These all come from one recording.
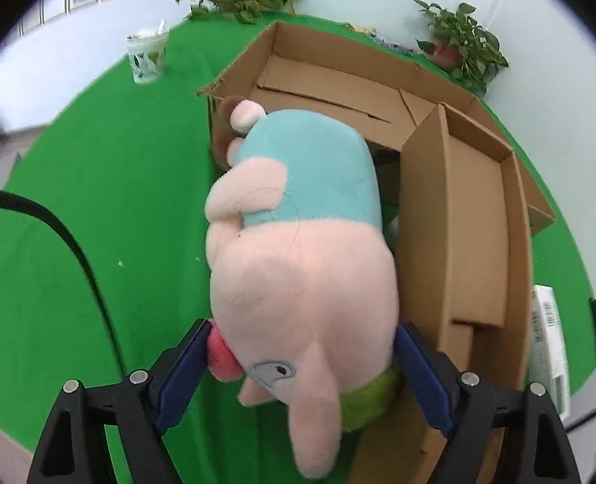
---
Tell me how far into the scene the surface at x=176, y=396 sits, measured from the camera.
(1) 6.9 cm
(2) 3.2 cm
(1) 6.9 cm
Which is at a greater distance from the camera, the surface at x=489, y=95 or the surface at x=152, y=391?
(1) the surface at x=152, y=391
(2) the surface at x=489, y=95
(2) the surface at x=489, y=95
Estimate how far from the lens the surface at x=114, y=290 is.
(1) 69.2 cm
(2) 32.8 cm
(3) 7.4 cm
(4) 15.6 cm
(4) 15.6 cm
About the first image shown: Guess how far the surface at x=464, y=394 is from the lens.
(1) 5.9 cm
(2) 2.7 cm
(1) 5.9 cm
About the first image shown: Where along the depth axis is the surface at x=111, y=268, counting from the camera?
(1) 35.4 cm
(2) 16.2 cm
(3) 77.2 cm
(2) 16.2 cm
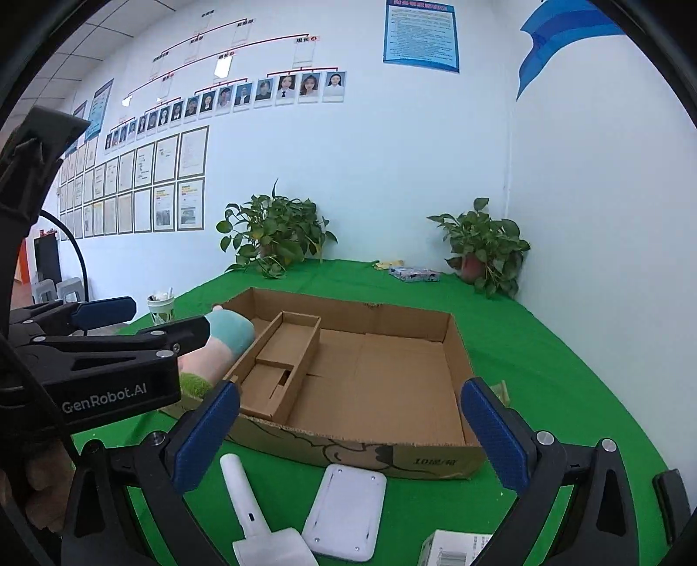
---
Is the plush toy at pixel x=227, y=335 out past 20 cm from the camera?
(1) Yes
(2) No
(1) Yes
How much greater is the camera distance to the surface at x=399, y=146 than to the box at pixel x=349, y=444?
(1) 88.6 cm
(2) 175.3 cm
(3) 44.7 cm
(1) 88.6 cm
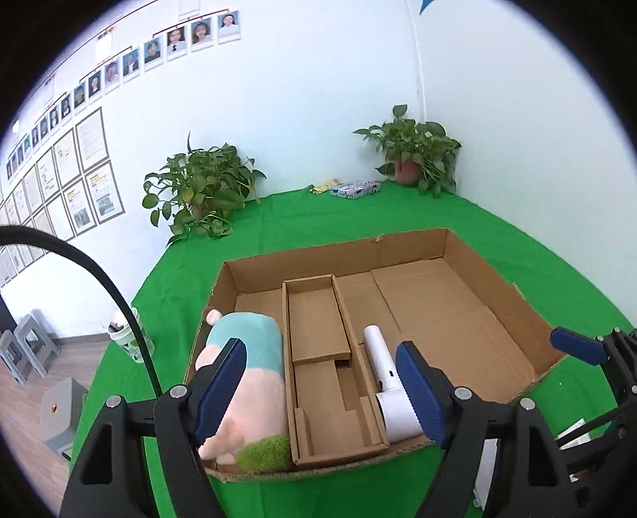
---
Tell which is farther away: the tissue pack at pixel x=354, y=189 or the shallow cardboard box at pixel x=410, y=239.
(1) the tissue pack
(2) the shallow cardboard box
(1) the tissue pack
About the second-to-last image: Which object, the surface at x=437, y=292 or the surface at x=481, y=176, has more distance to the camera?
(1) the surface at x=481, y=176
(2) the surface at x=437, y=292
(1) the surface at x=481, y=176
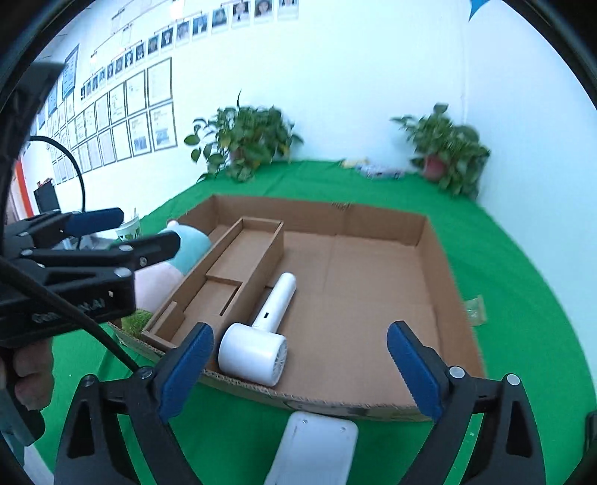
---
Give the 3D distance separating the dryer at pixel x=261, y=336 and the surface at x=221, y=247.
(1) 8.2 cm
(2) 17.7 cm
(2) 17.7 cm
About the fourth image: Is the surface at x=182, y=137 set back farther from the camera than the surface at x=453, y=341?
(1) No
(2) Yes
(2) Yes
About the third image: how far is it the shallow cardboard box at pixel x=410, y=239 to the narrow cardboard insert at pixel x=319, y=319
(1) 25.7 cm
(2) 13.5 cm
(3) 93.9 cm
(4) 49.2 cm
(1) 25.7 cm
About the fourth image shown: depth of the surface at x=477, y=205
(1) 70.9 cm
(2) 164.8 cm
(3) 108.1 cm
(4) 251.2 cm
(1) 70.9 cm
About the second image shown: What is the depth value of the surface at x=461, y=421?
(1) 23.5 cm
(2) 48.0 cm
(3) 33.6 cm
(3) 33.6 cm
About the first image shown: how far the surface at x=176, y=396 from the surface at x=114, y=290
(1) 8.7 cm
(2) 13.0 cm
(2) 13.0 cm
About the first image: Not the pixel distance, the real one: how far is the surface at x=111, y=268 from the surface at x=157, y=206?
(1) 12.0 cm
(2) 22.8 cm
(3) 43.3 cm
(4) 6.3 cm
(4) 6.3 cm
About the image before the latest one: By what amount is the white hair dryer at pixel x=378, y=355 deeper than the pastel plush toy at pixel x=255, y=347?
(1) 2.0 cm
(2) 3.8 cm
(2) 3.8 cm
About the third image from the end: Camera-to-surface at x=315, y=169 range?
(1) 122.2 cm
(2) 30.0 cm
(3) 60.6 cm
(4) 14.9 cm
(1) 122.2 cm
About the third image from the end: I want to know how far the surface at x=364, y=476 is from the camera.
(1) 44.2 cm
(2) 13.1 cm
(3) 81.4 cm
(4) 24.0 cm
(4) 24.0 cm
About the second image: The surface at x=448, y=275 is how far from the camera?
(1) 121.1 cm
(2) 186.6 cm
(1) 121.1 cm
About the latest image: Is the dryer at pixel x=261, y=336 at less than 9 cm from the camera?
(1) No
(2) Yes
(1) No
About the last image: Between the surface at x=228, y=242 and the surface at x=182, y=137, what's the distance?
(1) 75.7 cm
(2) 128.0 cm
(2) 128.0 cm
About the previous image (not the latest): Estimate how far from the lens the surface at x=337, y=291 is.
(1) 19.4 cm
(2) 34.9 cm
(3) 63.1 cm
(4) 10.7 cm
(2) 34.9 cm
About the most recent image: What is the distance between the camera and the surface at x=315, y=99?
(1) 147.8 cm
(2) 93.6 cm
(2) 93.6 cm
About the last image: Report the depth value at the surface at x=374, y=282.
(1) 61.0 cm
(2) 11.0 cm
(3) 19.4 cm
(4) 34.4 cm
(4) 34.4 cm
